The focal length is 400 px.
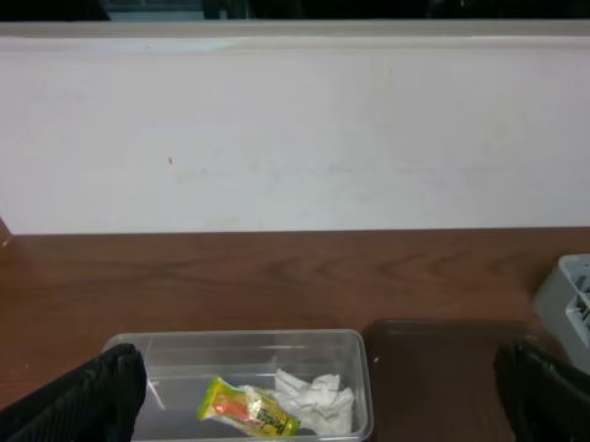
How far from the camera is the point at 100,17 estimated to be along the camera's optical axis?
599 mm

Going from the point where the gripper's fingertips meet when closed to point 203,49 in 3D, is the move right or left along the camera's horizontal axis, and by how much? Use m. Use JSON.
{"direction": "left", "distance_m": 0.134}

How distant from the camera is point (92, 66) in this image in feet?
1.952

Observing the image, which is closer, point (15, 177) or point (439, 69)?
point (439, 69)

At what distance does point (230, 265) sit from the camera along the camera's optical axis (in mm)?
736

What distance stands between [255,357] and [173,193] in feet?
1.155

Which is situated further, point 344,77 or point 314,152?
point 314,152

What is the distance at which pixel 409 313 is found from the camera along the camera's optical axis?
0.640 metres

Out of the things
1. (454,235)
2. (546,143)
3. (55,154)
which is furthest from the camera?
(454,235)

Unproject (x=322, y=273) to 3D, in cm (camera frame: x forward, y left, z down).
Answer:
(71.3, -5.0, 9.3)

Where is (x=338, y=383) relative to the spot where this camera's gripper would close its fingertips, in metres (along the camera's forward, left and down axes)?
(0.437, -0.055, 0.185)

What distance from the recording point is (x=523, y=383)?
0.256ft

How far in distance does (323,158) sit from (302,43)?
0.194m

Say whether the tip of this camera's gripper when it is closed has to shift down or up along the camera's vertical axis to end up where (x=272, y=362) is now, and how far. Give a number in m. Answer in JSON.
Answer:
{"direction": "down", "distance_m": 0.164}

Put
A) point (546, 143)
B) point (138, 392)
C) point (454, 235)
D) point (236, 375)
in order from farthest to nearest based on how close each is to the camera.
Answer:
point (454, 235)
point (546, 143)
point (236, 375)
point (138, 392)

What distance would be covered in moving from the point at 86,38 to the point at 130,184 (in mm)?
251

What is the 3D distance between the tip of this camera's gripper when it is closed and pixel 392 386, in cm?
51.3

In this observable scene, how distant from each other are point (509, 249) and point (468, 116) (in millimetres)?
282

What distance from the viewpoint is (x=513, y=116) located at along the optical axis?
621 mm

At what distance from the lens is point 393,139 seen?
25.84 inches

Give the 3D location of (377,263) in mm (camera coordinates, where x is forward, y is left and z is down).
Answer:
(725, -153, 78)

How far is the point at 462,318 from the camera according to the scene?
2.055 feet

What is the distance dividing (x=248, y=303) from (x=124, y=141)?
0.339m

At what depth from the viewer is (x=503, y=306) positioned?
64.0 cm

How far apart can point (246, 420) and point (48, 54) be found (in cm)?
57.4

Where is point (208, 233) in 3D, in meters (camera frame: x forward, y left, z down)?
(0.805, 0.171, 0.026)

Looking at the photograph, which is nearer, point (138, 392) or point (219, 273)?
point (138, 392)
